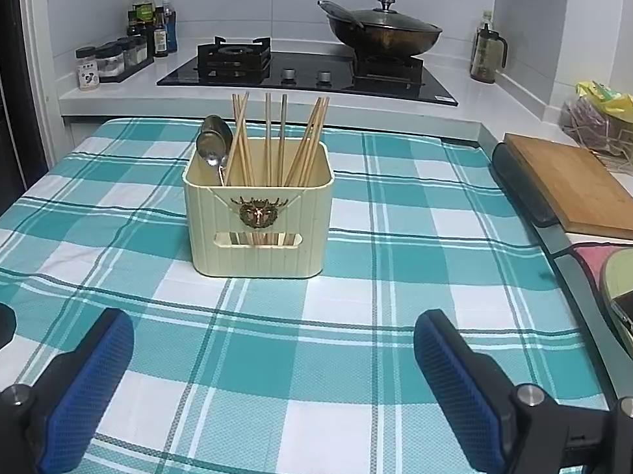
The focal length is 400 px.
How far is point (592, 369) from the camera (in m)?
0.319
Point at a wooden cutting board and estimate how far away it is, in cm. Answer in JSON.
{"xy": [587, 197], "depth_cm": 48.5}
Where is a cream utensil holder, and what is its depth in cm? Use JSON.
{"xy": [286, 247], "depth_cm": 45.1}
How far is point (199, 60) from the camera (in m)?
1.074
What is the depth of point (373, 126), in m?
0.848
